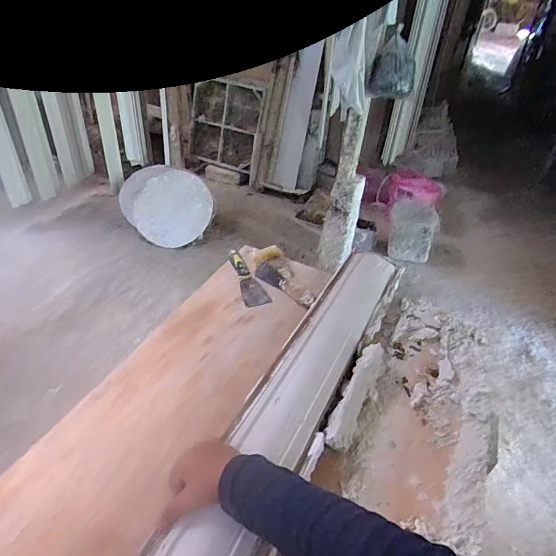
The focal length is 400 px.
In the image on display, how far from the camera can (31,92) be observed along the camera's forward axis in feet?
7.78

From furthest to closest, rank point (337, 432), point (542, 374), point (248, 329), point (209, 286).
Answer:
point (542, 374) > point (209, 286) > point (248, 329) > point (337, 432)

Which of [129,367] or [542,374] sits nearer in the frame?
[129,367]

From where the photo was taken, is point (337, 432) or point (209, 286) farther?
point (209, 286)

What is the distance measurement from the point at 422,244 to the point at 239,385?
2.11 m

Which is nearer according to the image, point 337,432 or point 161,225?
point 337,432

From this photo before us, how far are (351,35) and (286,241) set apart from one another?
3.833ft

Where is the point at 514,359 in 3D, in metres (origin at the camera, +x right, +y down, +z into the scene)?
(1.164, 0.402, 1.972)

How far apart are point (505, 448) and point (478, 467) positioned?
3.795 ft

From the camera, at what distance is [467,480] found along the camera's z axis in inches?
22.67

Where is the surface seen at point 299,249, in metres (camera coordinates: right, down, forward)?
(0.134, -0.180, 2.486)

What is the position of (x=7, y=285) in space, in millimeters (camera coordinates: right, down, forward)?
(-1457, 38, 2158)

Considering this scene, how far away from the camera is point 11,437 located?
141.5cm

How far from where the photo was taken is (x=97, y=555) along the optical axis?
47.7 cm

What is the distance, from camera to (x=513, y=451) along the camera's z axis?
5.033 feet

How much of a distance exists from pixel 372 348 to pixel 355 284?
0.20 m

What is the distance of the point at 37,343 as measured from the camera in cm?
177.2

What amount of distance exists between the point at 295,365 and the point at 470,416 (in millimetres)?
304

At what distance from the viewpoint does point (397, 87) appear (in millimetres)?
1634

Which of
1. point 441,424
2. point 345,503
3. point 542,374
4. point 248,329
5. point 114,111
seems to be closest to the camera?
point 345,503

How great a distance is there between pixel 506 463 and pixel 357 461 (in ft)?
4.01

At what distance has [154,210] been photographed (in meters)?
2.52

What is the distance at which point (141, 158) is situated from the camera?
8.831 feet
